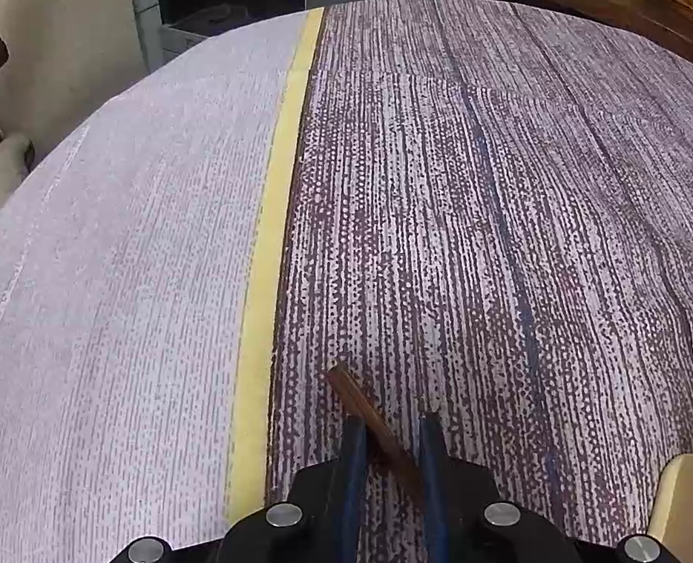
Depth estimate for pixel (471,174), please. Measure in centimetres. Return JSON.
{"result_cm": 19.4}
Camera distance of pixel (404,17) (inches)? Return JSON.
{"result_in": 11.7}
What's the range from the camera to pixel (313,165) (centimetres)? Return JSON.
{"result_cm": 19.2}
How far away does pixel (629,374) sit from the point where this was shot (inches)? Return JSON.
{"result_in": 5.4}
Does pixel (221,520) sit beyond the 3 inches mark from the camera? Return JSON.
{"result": true}
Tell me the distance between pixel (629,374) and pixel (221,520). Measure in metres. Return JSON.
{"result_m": 0.143}
